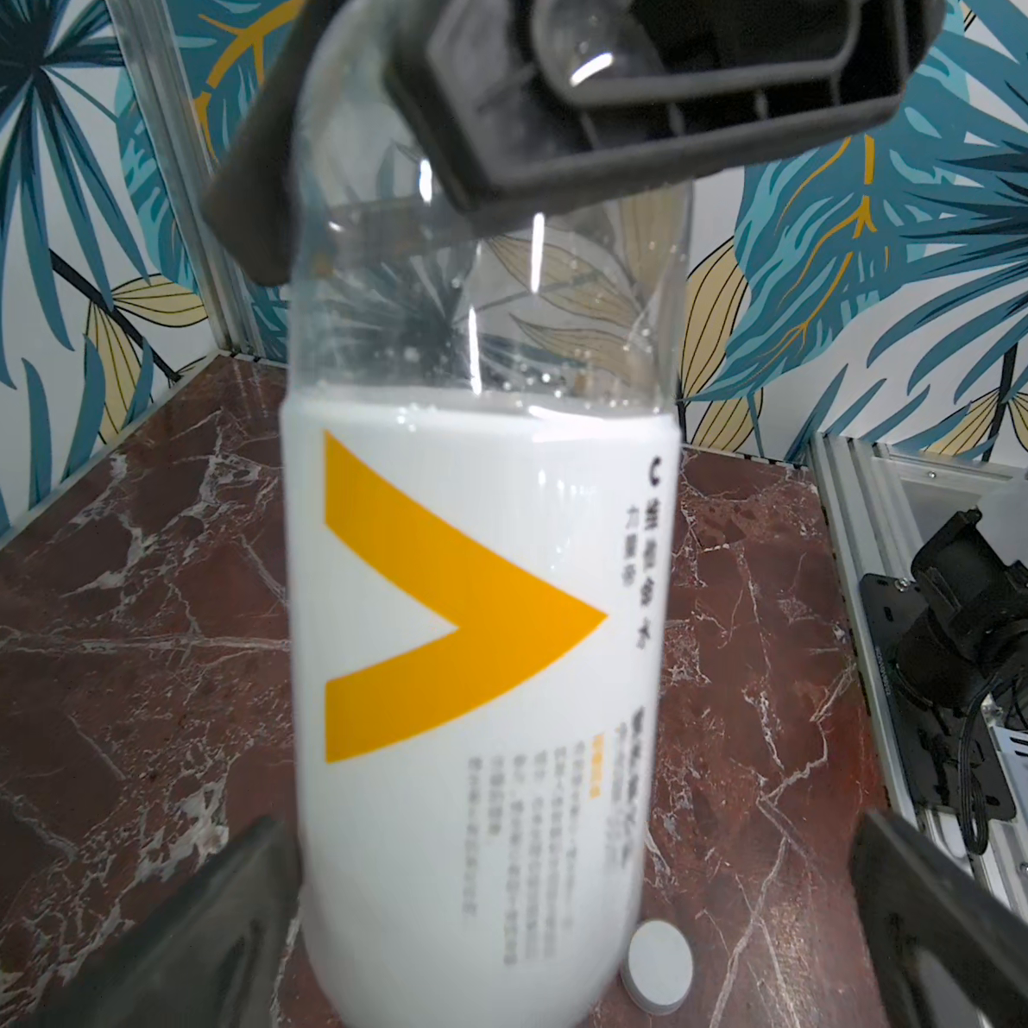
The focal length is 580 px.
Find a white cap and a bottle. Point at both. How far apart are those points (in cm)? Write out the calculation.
White cap: at (658, 968), depth ≈ 33.0 cm
Bottle: at (480, 421), depth ≈ 7.2 cm
Gap in the image plane ≈ 26.3 cm
Depth gap = 33.0 - 7.2 = 25.8 cm
Distance = √(gap in the image plane² + depth gap²) = √(26.3² + 25.8²) = 36.8 cm
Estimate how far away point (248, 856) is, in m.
0.080
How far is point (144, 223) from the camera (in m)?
0.594
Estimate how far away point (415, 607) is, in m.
0.077
